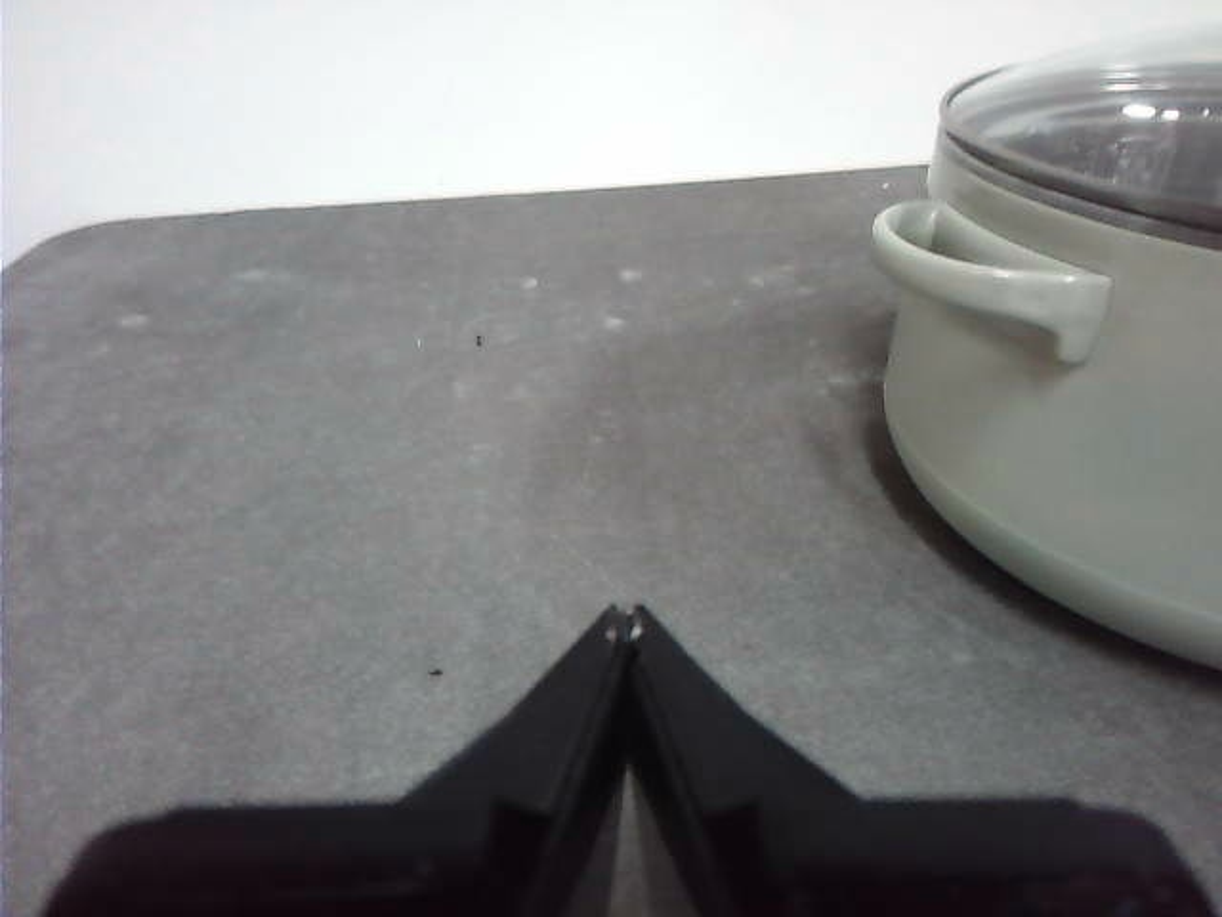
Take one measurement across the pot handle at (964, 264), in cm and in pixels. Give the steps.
Actual size ~ 6.7 cm
Edges: (873, 224), (1100, 326)
Size in pixels = sqrt((1100 - 873)**2 + (326 - 224)**2) = 249 px
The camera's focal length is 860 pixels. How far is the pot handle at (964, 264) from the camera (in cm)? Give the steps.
Distance from the camera = focal length * actual size / size in pixels = 860 * 6.7 / 249 = 23.1 cm
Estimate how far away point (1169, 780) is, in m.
0.237
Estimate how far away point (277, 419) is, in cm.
41.8
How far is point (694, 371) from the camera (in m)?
0.444
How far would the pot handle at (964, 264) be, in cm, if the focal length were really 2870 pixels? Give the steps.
Distance from the camera = focal length * actual size / size in pixels = 2870 * 6.7 / 249 = 77.2 cm
